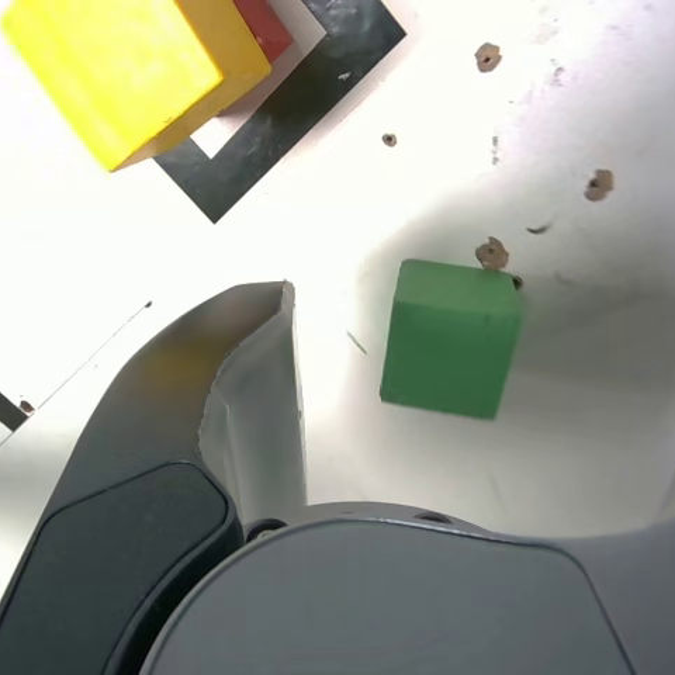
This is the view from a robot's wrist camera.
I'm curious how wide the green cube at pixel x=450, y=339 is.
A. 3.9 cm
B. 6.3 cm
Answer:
A. 3.9 cm
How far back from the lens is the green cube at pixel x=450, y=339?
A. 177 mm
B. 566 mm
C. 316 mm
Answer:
A. 177 mm
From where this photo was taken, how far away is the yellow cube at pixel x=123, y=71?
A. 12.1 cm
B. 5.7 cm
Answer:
A. 12.1 cm
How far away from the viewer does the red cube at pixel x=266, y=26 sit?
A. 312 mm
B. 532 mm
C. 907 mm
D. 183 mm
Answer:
D. 183 mm
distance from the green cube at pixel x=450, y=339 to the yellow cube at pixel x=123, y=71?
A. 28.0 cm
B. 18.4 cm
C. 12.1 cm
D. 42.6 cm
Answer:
C. 12.1 cm
